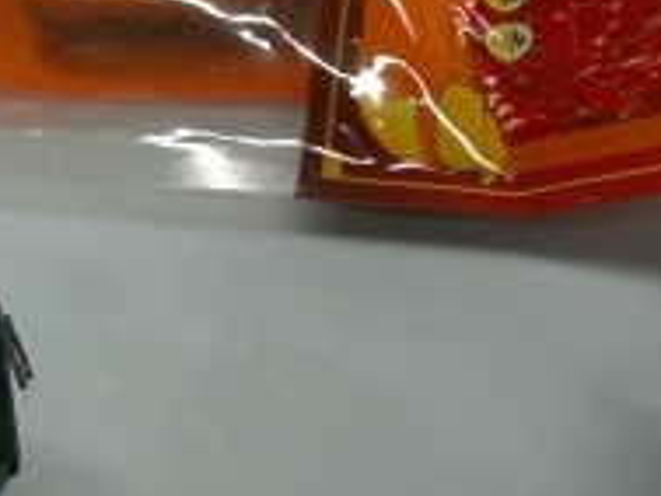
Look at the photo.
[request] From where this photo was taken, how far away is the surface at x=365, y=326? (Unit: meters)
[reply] About 0.122 meters
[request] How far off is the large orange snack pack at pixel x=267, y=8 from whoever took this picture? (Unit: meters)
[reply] About 0.134 meters
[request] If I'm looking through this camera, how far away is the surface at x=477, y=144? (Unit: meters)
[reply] About 0.124 meters
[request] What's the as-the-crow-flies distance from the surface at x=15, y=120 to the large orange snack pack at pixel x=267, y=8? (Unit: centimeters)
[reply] About 5.3 centimeters
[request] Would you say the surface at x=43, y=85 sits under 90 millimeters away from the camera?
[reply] No
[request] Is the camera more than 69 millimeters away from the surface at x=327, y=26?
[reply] Yes
